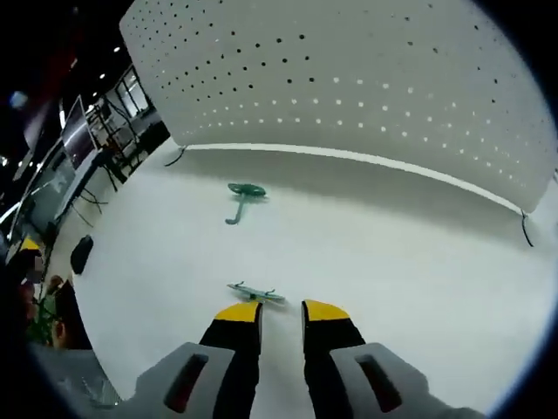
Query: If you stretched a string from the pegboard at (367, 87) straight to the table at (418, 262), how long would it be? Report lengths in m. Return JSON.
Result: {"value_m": 0.171}
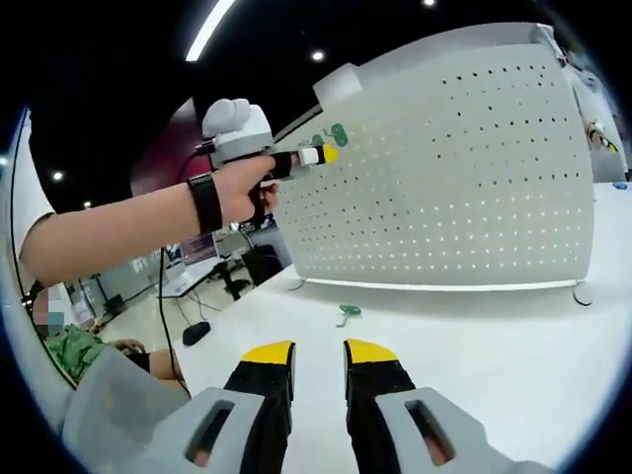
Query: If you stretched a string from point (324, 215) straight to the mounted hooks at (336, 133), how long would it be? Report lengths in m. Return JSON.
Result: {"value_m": 0.178}
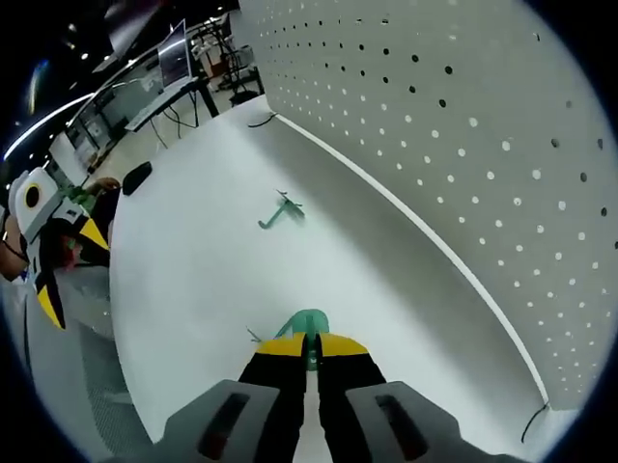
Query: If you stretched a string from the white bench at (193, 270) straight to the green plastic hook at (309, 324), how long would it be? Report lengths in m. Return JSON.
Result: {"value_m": 0.153}
